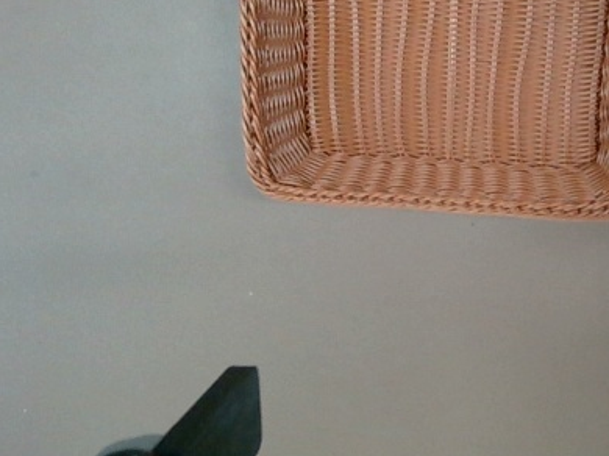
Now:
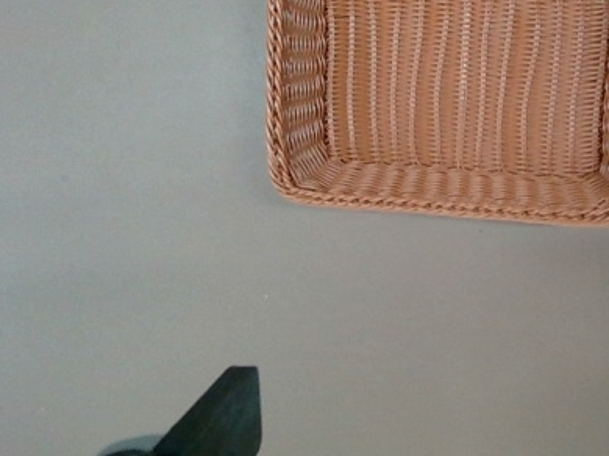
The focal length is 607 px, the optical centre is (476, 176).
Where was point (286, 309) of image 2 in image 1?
[271, 308]
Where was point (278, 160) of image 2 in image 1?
[256, 154]
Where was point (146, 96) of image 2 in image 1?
[115, 86]
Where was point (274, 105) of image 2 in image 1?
[249, 96]
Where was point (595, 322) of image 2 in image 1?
[593, 317]
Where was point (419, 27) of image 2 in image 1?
[403, 10]
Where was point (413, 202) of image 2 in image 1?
[400, 197]
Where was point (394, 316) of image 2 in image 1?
[383, 313]
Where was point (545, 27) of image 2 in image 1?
[538, 8]
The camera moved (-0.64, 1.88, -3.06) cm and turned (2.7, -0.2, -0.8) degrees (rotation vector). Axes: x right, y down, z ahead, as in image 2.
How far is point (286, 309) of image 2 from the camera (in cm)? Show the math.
In image 1: (271, 308)
Lens distortion: small
Without the rotation = (271, 308) rotated by (-2.7, 0.2, 0.8) degrees = (269, 335)
Shift in y = 335 - 309 = 26 px
Pixels from centre = 335 - 176 = 159 px
Depth = (focal length * move down - pixels from centre * move ahead) / shift = (607 * 1.88 - 159 * (-3.06)) / 26 = (1141.16 - (-486.54)) / 26 = 1627.7 / 26 = 62.6 cm
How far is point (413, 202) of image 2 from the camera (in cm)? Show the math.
In image 1: (400, 197)
Lens distortion: small
Without the rotation = (400, 197) rotated by (-2.7, 0.2, 0.8) degrees = (401, 225)
Shift in y = 225 - 202 = 23 px
Pixels from centre = 225 - 176 = 49 px
Depth = (focal length * move down - pixels from centre * move ahead) / shift = (607 * 1.88 - 49 * (-3.06)) / 23 = (1141.16 - (-149.94)) / 23 = 1291.1 / 23 = 56.1 cm
